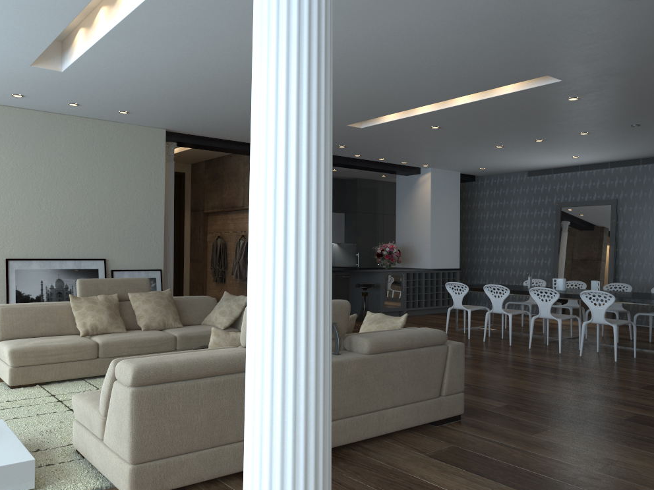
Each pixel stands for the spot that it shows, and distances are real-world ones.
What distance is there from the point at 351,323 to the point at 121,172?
505 centimetres

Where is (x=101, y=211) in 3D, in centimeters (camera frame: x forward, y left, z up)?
(781, 300, 45)

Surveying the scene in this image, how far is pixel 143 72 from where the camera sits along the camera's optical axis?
5695 millimetres

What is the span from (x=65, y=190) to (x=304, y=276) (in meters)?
7.25

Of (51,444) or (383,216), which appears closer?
(51,444)

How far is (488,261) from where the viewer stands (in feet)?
42.4

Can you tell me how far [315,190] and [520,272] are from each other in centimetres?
1191

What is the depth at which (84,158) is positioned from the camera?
302 inches

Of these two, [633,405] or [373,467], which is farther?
[633,405]

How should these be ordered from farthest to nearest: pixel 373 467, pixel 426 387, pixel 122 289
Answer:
pixel 122 289 > pixel 426 387 > pixel 373 467

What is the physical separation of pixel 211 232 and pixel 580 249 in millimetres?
7091

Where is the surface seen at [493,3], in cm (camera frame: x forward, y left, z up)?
(403, -115, 167)

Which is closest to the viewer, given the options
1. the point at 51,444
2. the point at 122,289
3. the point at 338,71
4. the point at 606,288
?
the point at 51,444

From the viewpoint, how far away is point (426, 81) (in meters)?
5.88

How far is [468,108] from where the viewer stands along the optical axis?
696 cm

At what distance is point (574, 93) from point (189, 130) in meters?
5.12

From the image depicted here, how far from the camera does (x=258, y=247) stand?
114 cm

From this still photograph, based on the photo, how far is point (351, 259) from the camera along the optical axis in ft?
45.2

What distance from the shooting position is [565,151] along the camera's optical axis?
978 centimetres

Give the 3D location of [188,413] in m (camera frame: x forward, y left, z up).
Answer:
(3.03, 0.71, -0.87)

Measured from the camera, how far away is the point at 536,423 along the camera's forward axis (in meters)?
4.37

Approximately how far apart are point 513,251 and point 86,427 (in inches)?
414

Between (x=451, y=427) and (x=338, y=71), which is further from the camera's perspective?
(x=338, y=71)
